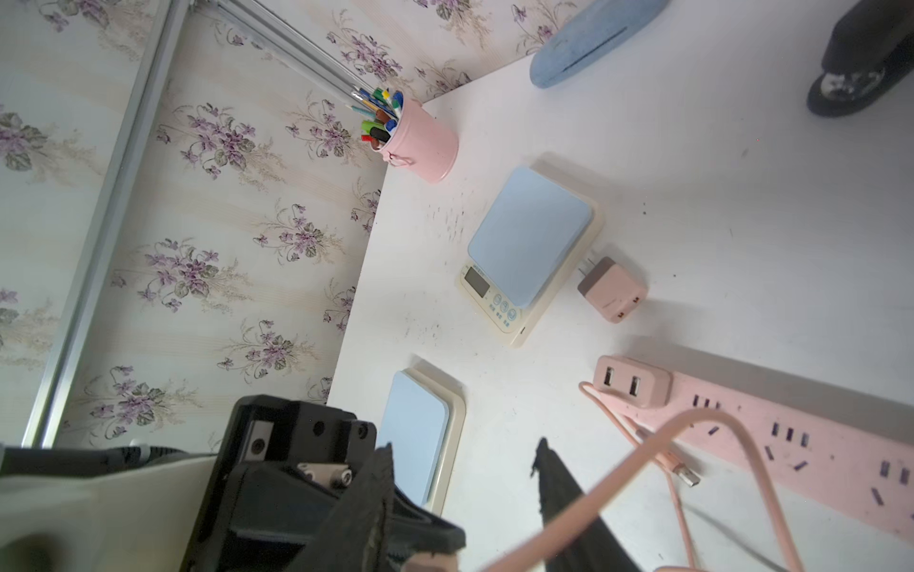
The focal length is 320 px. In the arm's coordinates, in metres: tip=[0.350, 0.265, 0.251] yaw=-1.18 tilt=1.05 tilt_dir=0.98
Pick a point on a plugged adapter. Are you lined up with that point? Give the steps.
Plugged adapter: at (633, 388)
Where the gripper would land if lowered straight down: (672, 430)
Error right in the image ≈ -0.003 m
Error up in the image ≈ 0.027 m
Image right, in the arm's axes = (cos(yaw), sin(yaw)) = (cos(-1.18), sin(-1.18)) = (0.381, -0.925)
Image up, in the arm's axes = (-sin(yaw), cos(yaw)) = (0.925, 0.381)
Move = error right * image right + error up * image up = -0.003 * (0.381, -0.925) + 0.027 * (0.925, 0.381) = (0.024, 0.013) m
New position = tip + move = (0.350, 0.265) + (0.024, 0.013) = (0.374, 0.278) m
Distance to move = sqrt(0.024^2 + 0.013^2) = 0.027 m
Lined up (within 0.02 m)? 0.027 >= 0.02, so no
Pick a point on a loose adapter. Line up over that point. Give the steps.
Loose adapter: at (612, 292)
Where the gripper would land if lowered straight down: (672, 430)
Error right in the image ≈ -0.022 m
Error up in the image ≈ 0.107 m
Image right, in the arm's axes = (cos(yaw), sin(yaw)) = (cos(-1.18), sin(-1.18)) = (0.381, -0.925)
Image up, in the arm's axes = (-sin(yaw), cos(yaw)) = (0.925, 0.381)
Move = error right * image right + error up * image up = -0.022 * (0.381, -0.925) + 0.107 * (0.925, 0.381) = (0.091, 0.061) m
New position = tip + move = (0.350, 0.265) + (0.091, 0.061) = (0.441, 0.326) m
Distance to move = sqrt(0.091^2 + 0.061^2) = 0.110 m
Already lined up (within 0.02 m)? 0.110 >= 0.02, so no
